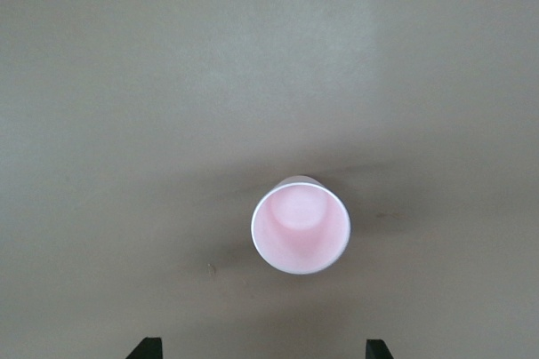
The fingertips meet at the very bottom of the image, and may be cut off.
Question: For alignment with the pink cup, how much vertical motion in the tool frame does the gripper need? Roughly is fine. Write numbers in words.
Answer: Up by four centimetres.

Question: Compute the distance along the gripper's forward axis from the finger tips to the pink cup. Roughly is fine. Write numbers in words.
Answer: Nineteen centimetres.

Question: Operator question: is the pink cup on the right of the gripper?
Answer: Yep.

